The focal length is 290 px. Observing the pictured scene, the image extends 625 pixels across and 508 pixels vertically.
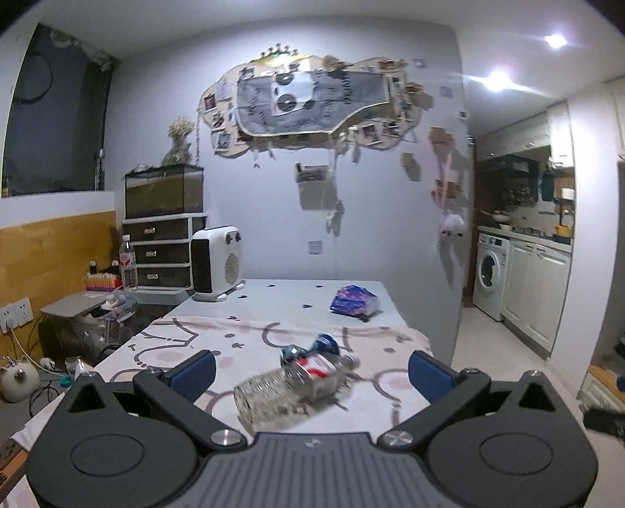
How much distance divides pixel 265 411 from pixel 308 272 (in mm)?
886

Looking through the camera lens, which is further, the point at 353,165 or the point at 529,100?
the point at 529,100

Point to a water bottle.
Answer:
(127, 263)

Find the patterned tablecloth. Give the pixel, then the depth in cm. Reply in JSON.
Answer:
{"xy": [188, 344], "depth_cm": 62.8}

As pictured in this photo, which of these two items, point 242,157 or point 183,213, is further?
point 242,157

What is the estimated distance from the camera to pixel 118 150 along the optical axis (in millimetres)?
1142

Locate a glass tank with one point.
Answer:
[164,192]

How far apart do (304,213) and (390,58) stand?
824 mm

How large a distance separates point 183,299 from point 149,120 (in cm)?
92.3

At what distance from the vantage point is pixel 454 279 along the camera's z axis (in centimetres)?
119.2

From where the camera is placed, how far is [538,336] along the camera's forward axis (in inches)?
71.12

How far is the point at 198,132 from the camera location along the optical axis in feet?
3.648

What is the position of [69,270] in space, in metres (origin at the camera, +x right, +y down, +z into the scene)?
(-1.049, -0.060, 0.932)

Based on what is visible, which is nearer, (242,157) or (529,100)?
(242,157)

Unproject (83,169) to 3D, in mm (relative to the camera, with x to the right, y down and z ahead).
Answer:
(-1129, -568, 1024)

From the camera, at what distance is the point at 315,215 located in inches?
46.38

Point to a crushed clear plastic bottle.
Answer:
[289, 391]

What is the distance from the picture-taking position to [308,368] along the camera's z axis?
0.439m

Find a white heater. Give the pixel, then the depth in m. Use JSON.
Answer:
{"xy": [217, 269], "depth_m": 0.921}

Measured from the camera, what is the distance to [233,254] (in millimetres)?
1010

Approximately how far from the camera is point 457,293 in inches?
47.51

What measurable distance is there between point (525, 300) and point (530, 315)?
0.476ft

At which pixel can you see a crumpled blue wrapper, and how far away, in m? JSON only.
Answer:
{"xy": [324, 344], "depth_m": 0.498}
